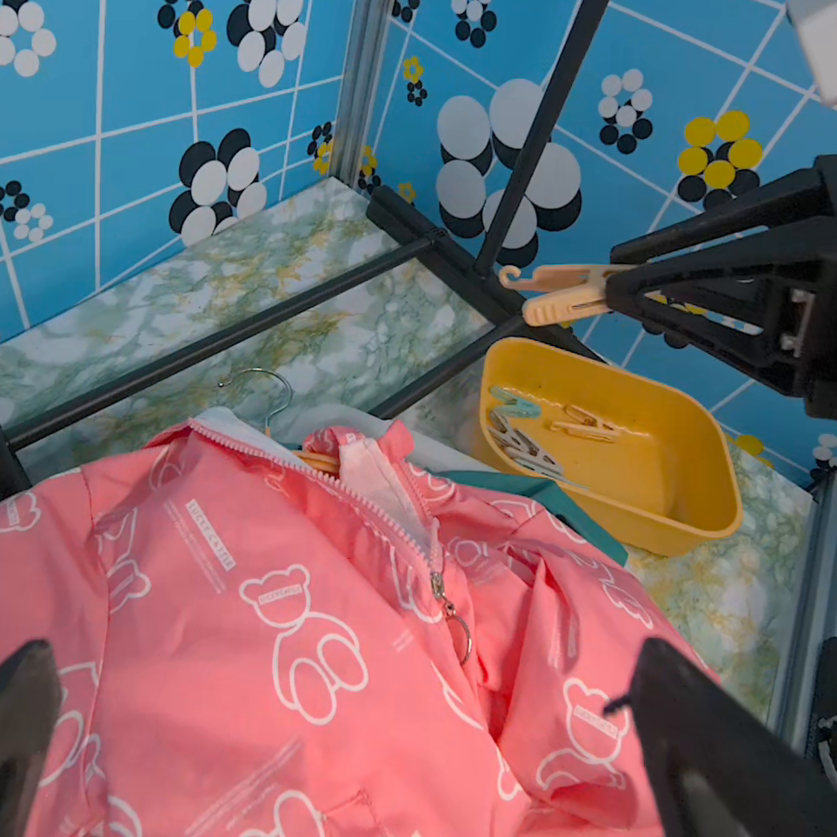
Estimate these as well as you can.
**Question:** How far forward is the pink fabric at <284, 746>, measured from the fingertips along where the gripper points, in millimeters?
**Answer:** 77 millimeters.

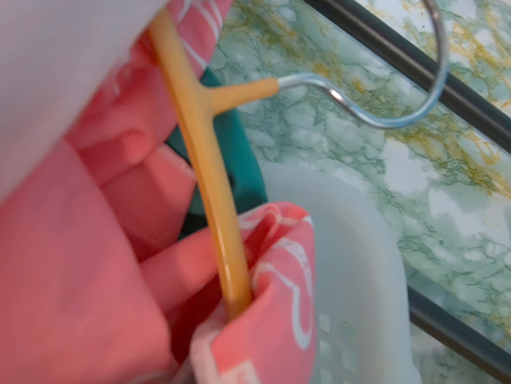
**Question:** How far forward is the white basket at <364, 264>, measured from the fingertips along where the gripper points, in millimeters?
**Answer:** 36 millimeters.

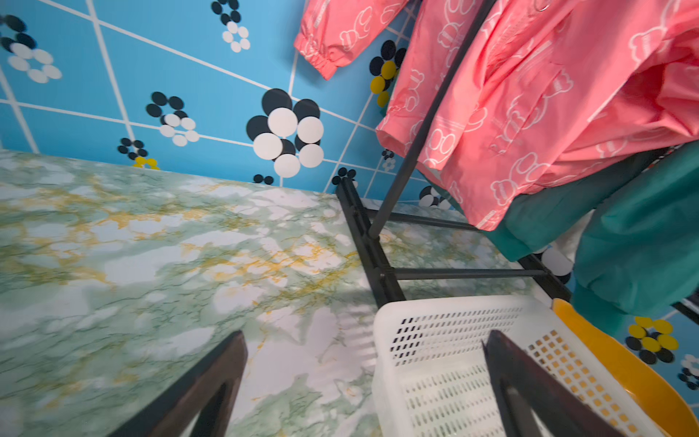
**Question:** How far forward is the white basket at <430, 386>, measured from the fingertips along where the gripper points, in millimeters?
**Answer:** 135 millimeters.

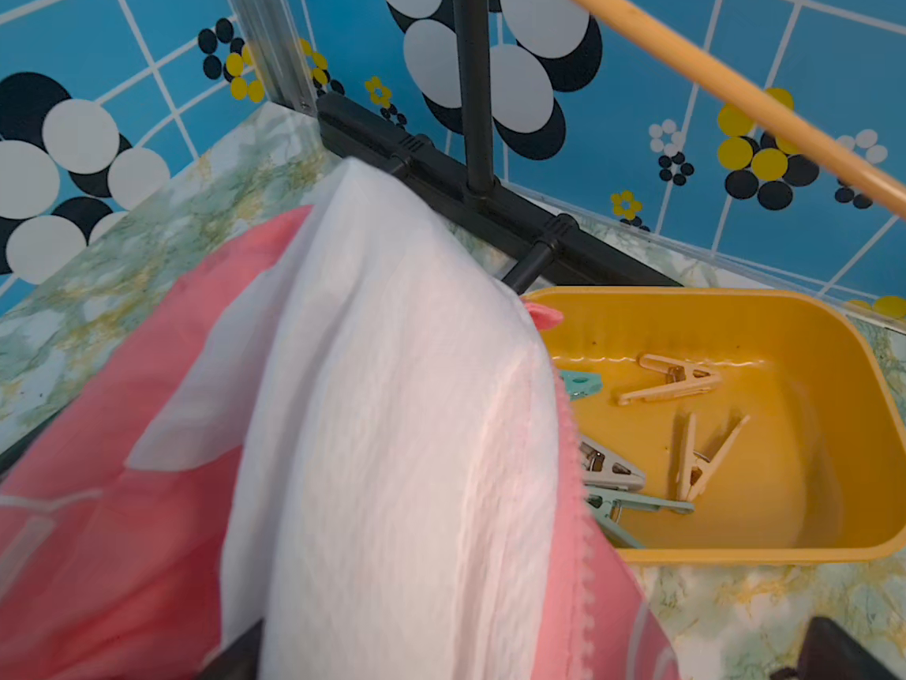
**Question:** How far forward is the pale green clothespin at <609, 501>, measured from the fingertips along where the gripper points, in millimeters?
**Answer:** 193 millimeters.

